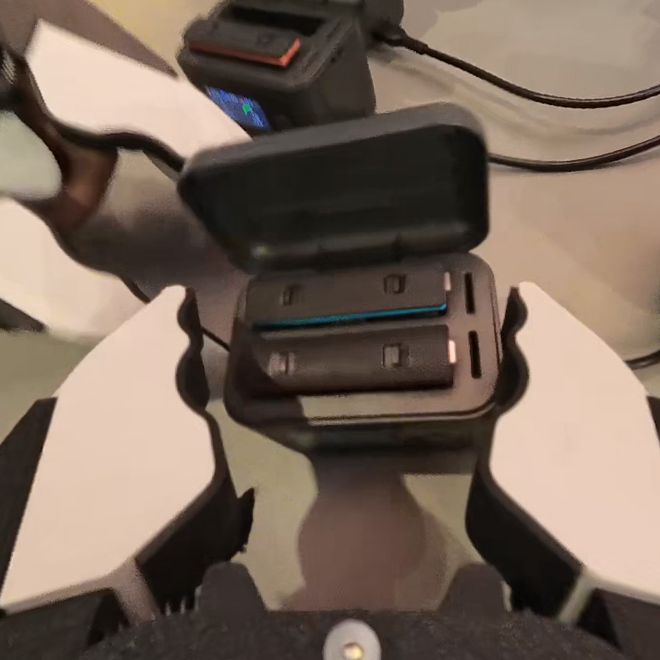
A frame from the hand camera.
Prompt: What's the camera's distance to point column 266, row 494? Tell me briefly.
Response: Looks like 17.3 centimeters.

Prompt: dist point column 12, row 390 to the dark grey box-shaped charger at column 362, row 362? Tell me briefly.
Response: approx 18.9 centimeters

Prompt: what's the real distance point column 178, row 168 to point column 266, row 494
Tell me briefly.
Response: About 11.7 centimeters apart.

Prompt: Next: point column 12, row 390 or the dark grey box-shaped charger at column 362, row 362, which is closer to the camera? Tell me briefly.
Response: The dark grey box-shaped charger at column 362, row 362.

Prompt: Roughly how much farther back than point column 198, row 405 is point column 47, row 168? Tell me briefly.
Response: Around 7.0 centimeters deeper.

